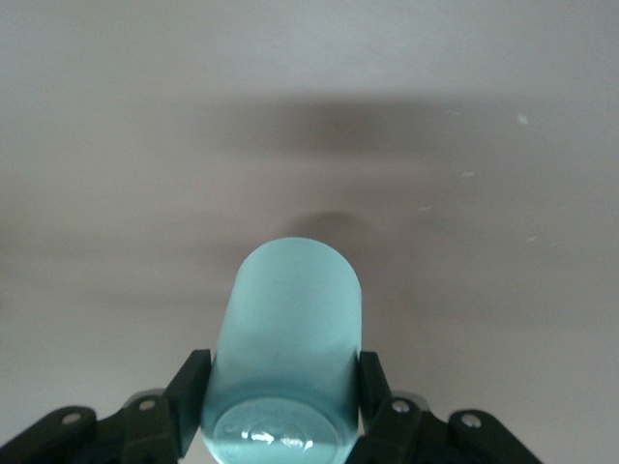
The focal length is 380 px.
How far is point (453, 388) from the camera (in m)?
0.309
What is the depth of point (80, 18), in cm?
22.0
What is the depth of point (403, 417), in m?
0.108
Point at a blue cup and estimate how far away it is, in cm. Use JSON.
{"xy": [280, 400], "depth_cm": 12.0}
